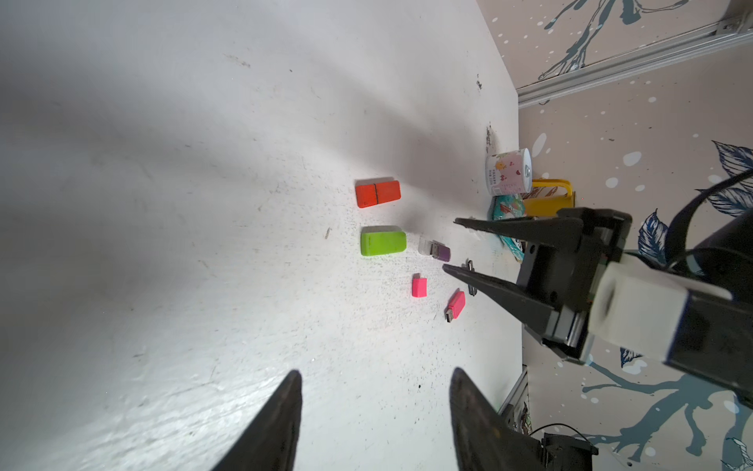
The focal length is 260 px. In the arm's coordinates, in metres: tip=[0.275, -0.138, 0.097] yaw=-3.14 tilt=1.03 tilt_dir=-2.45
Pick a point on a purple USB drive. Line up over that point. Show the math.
Purple USB drive: pixel (443, 254)
Where the gripper would land: (256, 338)
Offset right in the picture ≈ 0.228 m
Offset up in the picture ≈ 0.048 m
Picture right, in the arm's axes = (cos(yaw), sin(yaw)) = (cos(-3.14), sin(-3.14)) = (-1.000, -0.002)
Picture up, in the arm's axes = (-sin(yaw), cos(yaw)) = (0.002, -1.000)
Move = offset right · picture right + offset up · picture up = 0.228 · (-1.000, -0.002) + 0.048 · (0.002, -1.000) = (-0.228, -0.048) m
Target = tip + move = (0.275, -0.138) + (-0.228, -0.048) = (0.047, -0.186) m
Length of the move = √((-0.228)² + (-0.048)²) = 0.233 m
Already lined up (within 0.02 m)? 0.233 ≥ 0.02, so no
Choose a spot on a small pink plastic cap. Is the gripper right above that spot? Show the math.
Small pink plastic cap: pixel (418, 287)
Where the gripper would land: (256, 338)
Offset right in the picture ≈ 0.167 m
Offset up in the picture ≈ 0.015 m
Picture right, in the arm's axes = (cos(yaw), sin(yaw)) = (cos(-3.14), sin(-3.14)) = (-1.000, -0.002)
Picture up, in the arm's axes = (-sin(yaw), cos(yaw)) = (0.002, -1.000)
Move = offset right · picture right + offset up · picture up = 0.167 · (-1.000, -0.002) + 0.015 · (0.002, -1.000) = (-0.167, -0.015) m
Target = tip + move = (0.275, -0.138) + (-0.167, -0.015) = (0.108, -0.153) m
Length of the move = √((-0.167)² + (-0.015)²) = 0.168 m
Lined up (within 0.02 m)? 0.168 ≥ 0.02, so no
